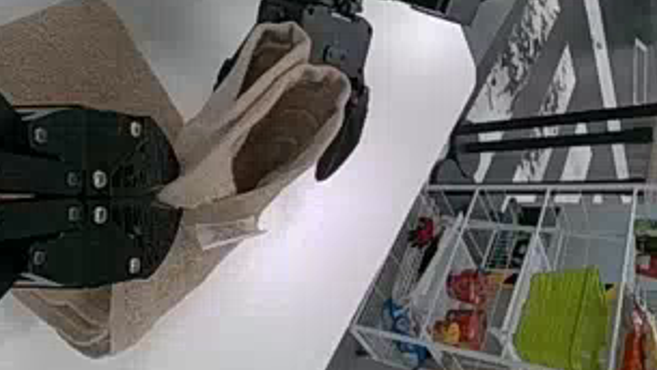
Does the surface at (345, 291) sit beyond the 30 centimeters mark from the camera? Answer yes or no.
yes
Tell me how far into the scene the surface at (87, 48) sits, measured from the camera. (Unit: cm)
34.5 centimeters from the camera.
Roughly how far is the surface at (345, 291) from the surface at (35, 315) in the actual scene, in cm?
33.1 centimeters
